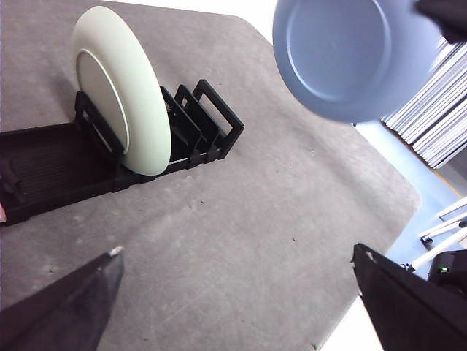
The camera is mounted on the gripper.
Does the rack @ (110, 161) sit on the left-hand side of the gripper in this picture? Reply YES or NO. -> YES
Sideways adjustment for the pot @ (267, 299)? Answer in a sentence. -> I'd need a view that shows the pot, and this one doesn't.
